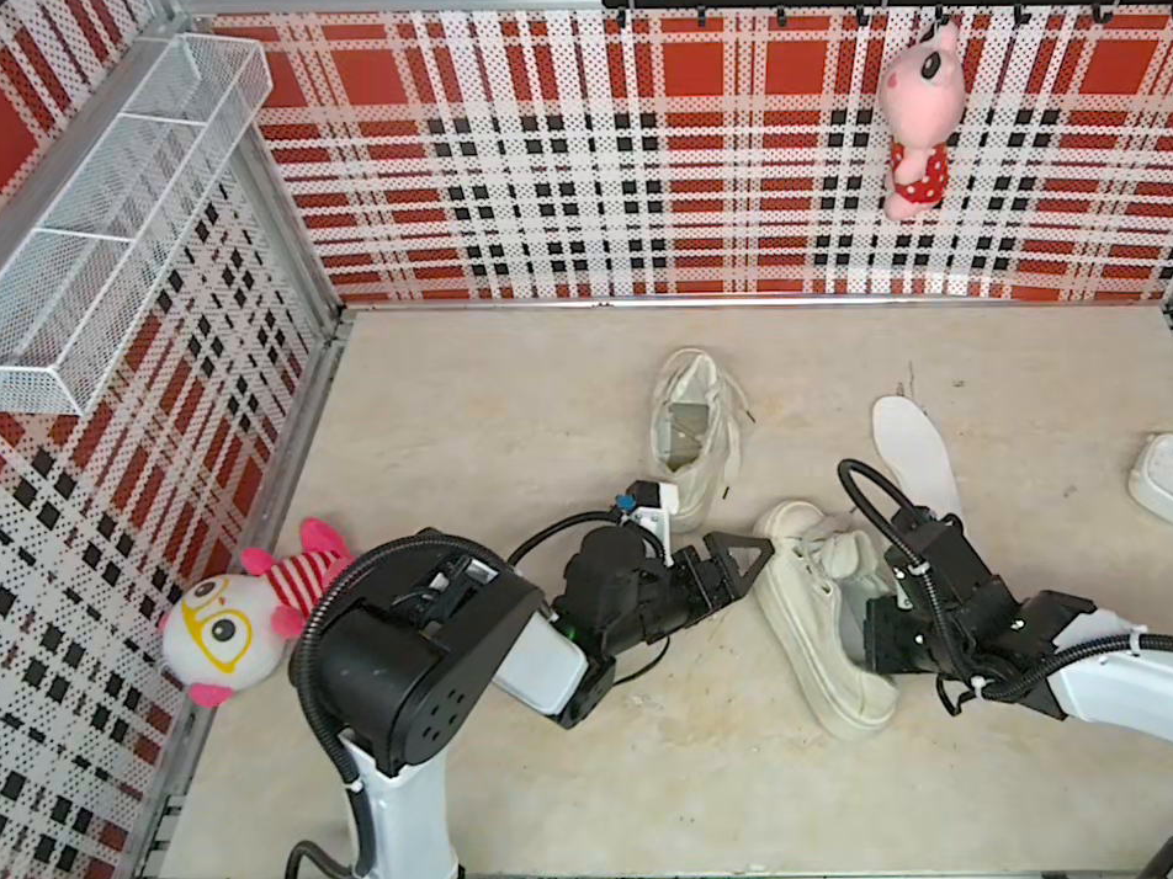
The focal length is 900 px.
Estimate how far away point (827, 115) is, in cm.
106.5
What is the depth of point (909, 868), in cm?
79.7
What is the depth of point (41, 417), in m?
0.760
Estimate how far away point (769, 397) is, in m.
1.143
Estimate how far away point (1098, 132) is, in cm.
108.5
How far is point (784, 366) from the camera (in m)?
1.167
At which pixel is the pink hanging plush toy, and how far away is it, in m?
(923, 85), 0.921 m
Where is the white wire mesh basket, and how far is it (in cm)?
(91, 256), 75.3 cm
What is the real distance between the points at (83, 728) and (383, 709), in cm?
50.2
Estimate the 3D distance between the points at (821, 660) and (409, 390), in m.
0.639
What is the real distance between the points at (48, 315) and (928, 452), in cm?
87.0
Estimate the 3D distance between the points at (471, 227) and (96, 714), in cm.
67.9
